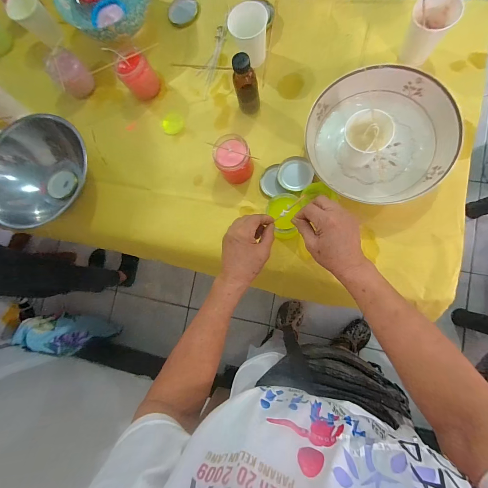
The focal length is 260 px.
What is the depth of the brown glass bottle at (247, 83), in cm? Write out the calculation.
Edge pixels: (238, 52), (252, 115)
Actual span ≈ 11.7 cm
Span in the image = sqrt((252 - 238)^2 + (115 - 52)^2) = 65 px
Distance = focal length * actual span / span in the image = 260 * 11.7 / 65 = 46.8 cm
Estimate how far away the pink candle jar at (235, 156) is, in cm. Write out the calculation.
Edge pixels: (232, 134), (232, 184)
Actual span ≈ 9.6 cm
Span in the image = 184 - 134 = 50 px
Distance = focal length * actual span / span in the image = 260 * 9.6 / 50 = 49.9 cm
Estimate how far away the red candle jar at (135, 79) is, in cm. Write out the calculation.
Edge pixels: (123, 57), (152, 99)
Actual span ≈ 10.4 cm
Span in the image = sqrt((152 - 123)^2 + (99 - 57)^2) = 51 px
Distance = focal length * actual span / span in the image = 260 * 10.4 / 51 = 53.0 cm
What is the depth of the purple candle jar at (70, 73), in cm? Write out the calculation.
Edge pixels: (49, 53), (91, 94)
Actual span ≈ 12.0 cm
Span in the image = sqrt((91 - 49)^2 + (94 - 53)^2) = 59 px
Distance = focal length * actual span / span in the image = 260 * 12.0 / 59 = 52.9 cm
